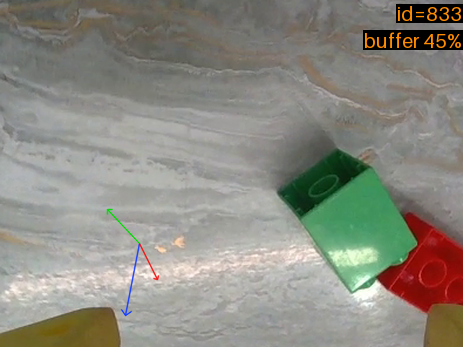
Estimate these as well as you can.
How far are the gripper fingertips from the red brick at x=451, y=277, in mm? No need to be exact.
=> ~127mm
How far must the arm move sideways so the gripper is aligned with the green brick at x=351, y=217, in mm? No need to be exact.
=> 29mm to the right
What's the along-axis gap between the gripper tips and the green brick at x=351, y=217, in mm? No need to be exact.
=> ~71mm
